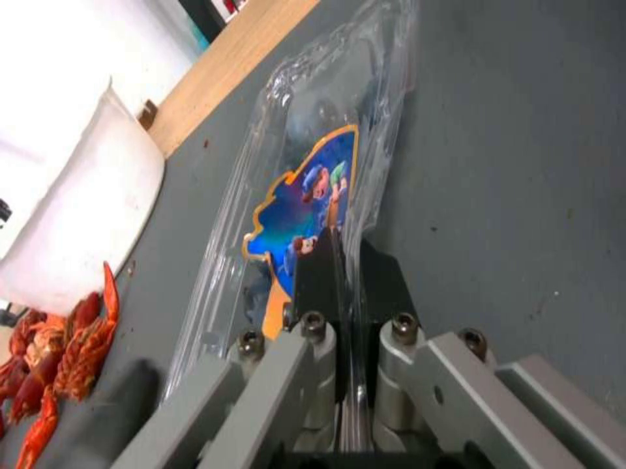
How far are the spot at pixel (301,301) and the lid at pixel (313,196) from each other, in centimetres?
6.8 centimetres
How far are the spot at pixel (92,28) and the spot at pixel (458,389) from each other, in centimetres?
66.1 centimetres
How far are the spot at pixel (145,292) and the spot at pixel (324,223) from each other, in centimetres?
20.6 centimetres
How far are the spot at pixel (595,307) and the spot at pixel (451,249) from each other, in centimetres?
4.4 centimetres
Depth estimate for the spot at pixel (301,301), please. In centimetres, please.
9.8 centimetres
